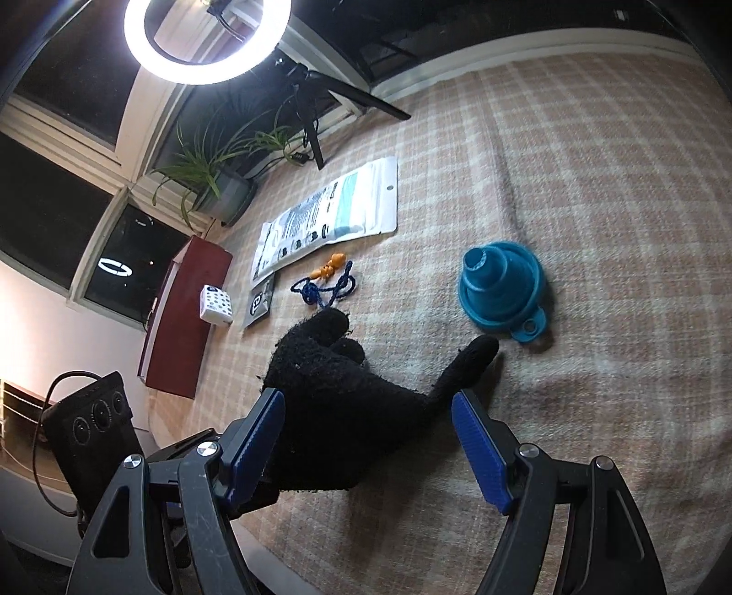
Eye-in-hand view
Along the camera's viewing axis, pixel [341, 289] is 28.4 centimetres out.
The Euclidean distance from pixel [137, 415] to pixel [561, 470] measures 99.2 centimetres.
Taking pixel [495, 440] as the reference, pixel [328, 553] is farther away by 10.5 centimetres.
